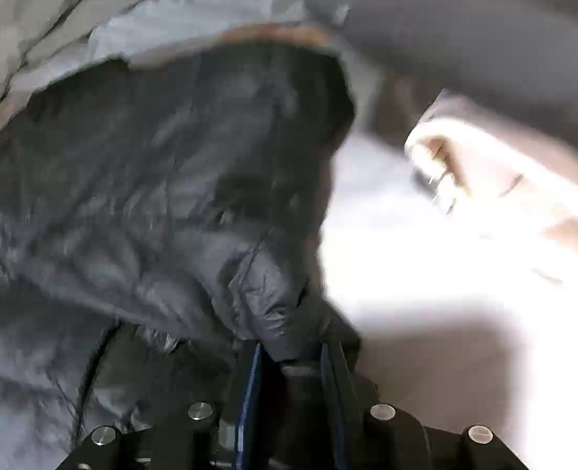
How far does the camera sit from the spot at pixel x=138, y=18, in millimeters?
About 353 mm.
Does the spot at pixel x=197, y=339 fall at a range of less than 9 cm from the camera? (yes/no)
No.
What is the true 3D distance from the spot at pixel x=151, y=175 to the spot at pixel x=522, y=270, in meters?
About 0.218 m.
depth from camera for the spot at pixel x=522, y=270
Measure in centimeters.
About 15.4 cm.
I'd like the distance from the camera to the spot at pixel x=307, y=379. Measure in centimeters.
About 10.4 cm.
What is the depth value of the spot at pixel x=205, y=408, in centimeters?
About 7.1 cm.
